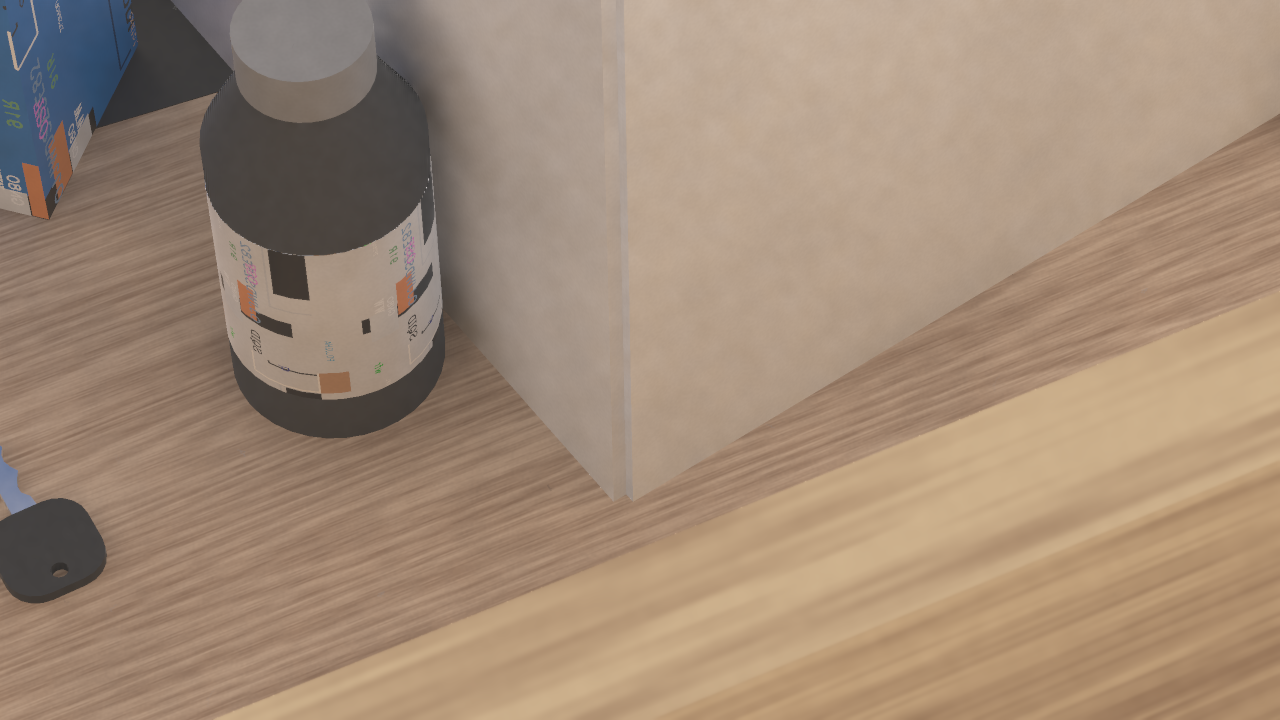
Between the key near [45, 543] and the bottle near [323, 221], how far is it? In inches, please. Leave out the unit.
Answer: 4.1
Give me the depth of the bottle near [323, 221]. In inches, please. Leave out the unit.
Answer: 33.4
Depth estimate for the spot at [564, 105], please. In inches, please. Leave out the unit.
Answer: 31.8
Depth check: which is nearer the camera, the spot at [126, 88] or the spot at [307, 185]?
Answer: spot at [307, 185]
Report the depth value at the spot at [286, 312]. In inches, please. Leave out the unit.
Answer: 34.4
